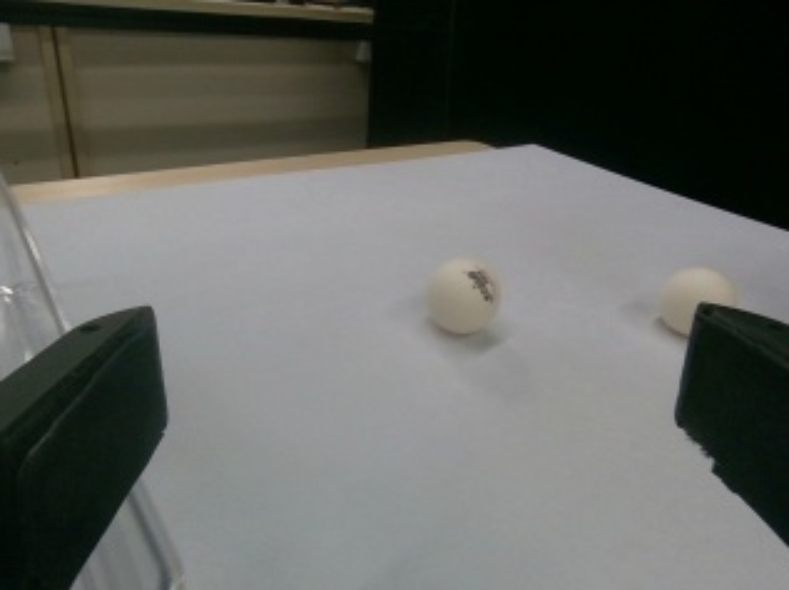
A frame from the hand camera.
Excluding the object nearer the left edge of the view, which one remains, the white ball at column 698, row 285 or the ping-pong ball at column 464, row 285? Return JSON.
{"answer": "the white ball"}
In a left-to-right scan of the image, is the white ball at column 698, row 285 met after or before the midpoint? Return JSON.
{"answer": "after"}
